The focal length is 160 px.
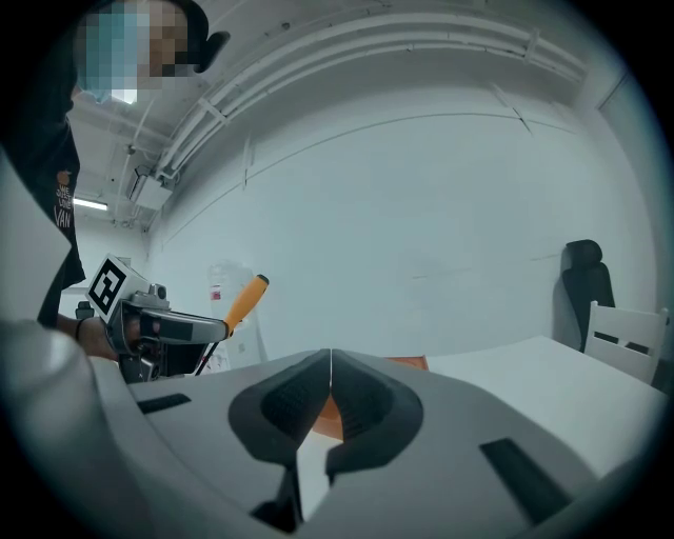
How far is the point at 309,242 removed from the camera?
0.982 meters

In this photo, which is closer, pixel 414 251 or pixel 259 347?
pixel 414 251

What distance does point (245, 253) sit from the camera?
117.8 cm

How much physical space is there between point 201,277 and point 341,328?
1.609m

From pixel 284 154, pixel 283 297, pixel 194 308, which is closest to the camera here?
pixel 283 297

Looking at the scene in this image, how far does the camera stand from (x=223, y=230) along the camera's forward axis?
1318 millimetres

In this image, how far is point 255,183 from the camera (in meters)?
1.210

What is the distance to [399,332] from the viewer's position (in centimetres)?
76.9

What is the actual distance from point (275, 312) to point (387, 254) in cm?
81.9

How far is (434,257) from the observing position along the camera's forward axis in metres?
0.739

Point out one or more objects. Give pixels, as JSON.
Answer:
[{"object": "screwdriver", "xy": [245, 300]}]

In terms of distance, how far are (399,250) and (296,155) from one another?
1068 mm

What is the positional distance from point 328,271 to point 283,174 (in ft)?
2.813

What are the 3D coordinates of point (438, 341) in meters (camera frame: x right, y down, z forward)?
(0.523, 0.373, 0.696)

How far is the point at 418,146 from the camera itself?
783mm

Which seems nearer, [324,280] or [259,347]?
[324,280]

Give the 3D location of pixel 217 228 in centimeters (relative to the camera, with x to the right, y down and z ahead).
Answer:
(-120.2, -40.5, 136.1)

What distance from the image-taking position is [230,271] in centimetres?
100.6
